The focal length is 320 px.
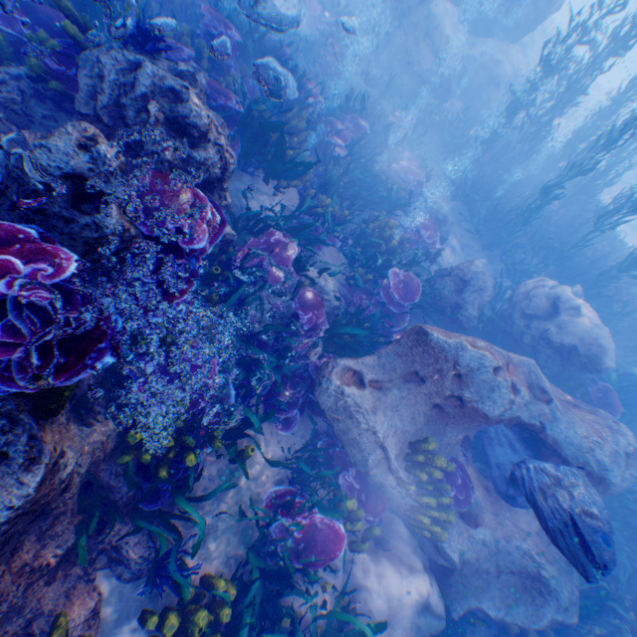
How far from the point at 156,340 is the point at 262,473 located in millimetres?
2760

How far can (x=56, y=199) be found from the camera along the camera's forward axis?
2414 millimetres

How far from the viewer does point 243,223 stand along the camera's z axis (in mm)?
6426

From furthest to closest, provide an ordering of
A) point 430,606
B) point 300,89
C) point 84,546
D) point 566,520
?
point 300,89, point 430,606, point 566,520, point 84,546

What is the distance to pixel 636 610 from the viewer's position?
21.7 feet

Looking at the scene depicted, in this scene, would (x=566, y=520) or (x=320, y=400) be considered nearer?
(x=566, y=520)

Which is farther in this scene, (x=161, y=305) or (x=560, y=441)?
(x=560, y=441)

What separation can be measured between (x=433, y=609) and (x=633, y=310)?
11572 millimetres

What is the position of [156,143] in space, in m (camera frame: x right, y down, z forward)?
(-1.73, -1.87, 3.40)

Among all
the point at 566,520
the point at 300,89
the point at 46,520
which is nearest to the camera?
the point at 46,520

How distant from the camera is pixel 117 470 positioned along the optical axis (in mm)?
3564

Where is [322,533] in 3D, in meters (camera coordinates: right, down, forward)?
(0.06, 3.11, 4.60)

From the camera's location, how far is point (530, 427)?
19.6 ft

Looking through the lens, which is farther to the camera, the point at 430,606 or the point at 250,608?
the point at 430,606

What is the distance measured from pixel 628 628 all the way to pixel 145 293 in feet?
36.1

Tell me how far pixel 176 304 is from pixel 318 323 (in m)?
3.41

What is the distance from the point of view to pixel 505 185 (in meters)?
13.8

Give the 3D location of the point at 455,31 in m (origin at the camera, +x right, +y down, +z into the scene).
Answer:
(5.73, -12.02, 13.33)

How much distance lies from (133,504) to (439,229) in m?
11.0

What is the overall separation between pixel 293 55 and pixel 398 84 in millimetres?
5193

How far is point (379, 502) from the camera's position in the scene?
5.71 metres

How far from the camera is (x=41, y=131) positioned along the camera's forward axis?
14.2 feet

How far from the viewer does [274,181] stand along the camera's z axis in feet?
24.0
